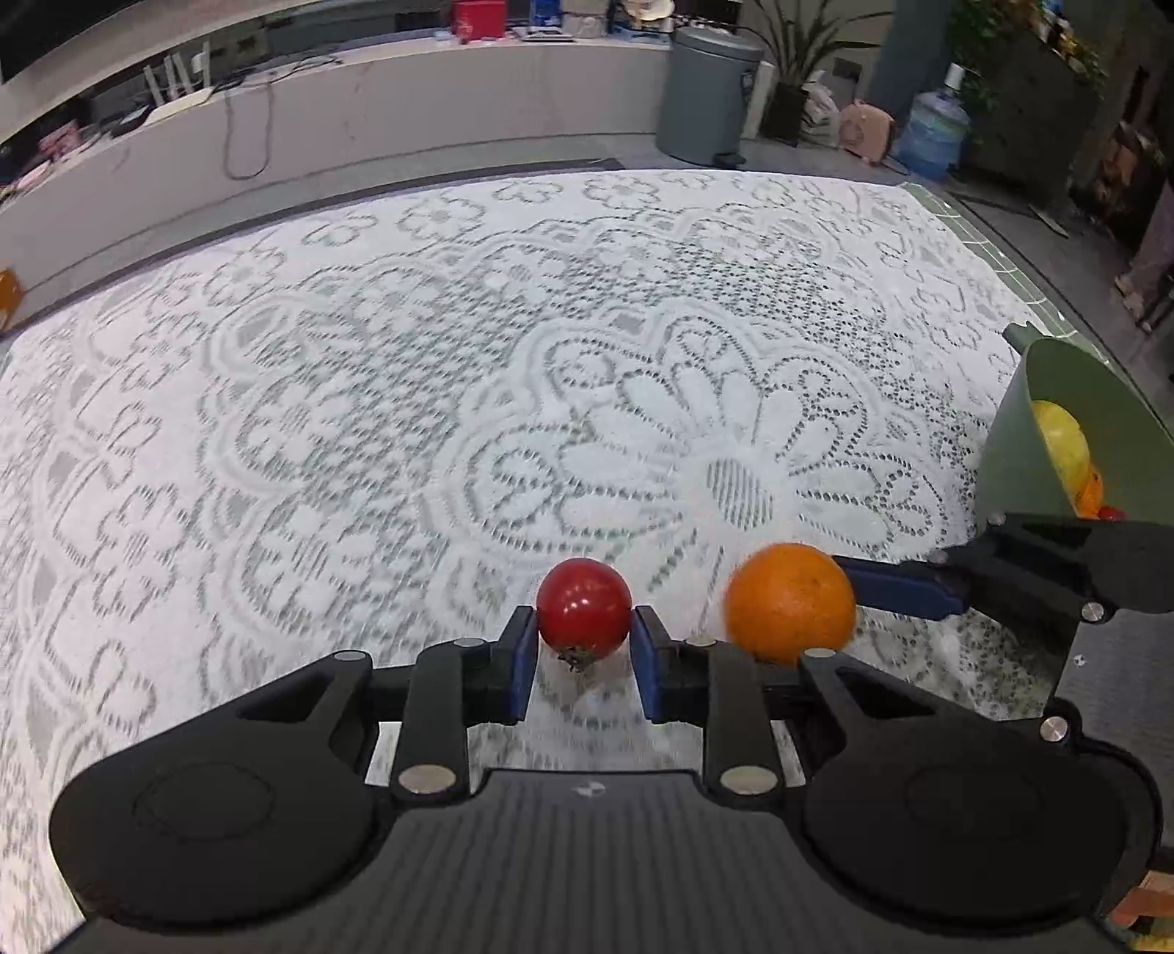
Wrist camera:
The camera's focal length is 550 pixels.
Query: Suppose the larger orange at <789, 601> was accidentally set down in the small glossy red fruit at <585, 601>'s spot. To return it, should it go left or right in this view?
A. right
B. left
Result: A
Query: Printed on a clear overhead transparency and flipped over, which side of the small glossy red fruit at <585, 601> would the larger orange at <789, 601> show up on, left or right?
A. left
B. right
Result: A
Query: Measured horizontally, which side edge of the photo is a longer distance from the green bowl at <1012, 459>: left or right?
A. left
B. right
Result: A
Query: Which way should the green bowl at <1012, 459> slide to get farther from the centre of the photo, right or left?
A. left
B. right
Result: B
